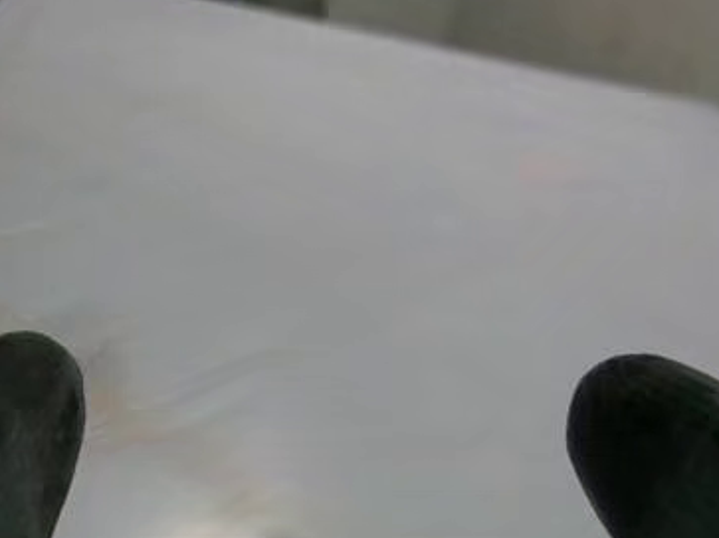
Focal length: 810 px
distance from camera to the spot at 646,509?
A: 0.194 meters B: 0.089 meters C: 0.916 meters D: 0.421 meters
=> B
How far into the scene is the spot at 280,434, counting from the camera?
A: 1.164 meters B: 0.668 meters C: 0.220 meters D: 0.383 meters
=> C
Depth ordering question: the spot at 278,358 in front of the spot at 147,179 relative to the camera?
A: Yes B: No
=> A
